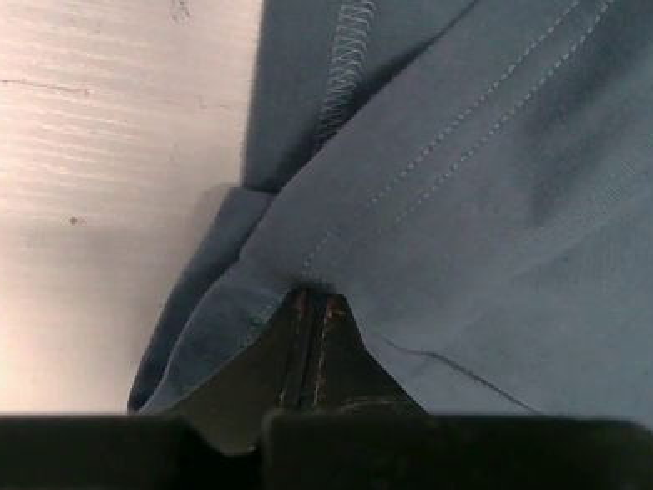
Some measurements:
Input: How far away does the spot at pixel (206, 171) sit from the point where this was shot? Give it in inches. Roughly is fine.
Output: 6
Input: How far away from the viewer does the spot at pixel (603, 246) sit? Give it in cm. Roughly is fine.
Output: 16
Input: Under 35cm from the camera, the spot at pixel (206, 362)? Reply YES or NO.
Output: YES
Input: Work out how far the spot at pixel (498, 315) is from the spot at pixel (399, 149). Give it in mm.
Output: 56
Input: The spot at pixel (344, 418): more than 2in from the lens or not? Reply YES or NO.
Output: NO
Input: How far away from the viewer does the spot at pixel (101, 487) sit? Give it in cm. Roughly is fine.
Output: 3
